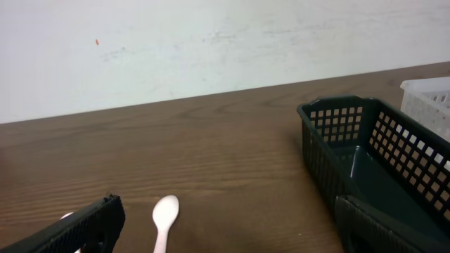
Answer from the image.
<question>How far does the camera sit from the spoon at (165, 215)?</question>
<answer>The camera is 288 mm from the spoon at (165, 215).</answer>
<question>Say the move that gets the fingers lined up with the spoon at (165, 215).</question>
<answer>Translate 77 mm to the left and 155 mm down.</answer>
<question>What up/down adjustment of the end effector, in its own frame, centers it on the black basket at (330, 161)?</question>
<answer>The gripper's vertical error to the black basket at (330, 161), expressed in its own frame, is 70 mm down.</answer>
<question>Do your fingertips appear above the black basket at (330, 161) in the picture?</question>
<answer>No.</answer>
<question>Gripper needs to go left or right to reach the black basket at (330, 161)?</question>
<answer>It's right for the black basket at (330, 161).</answer>
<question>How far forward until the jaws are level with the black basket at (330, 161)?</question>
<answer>133 mm more.</answer>
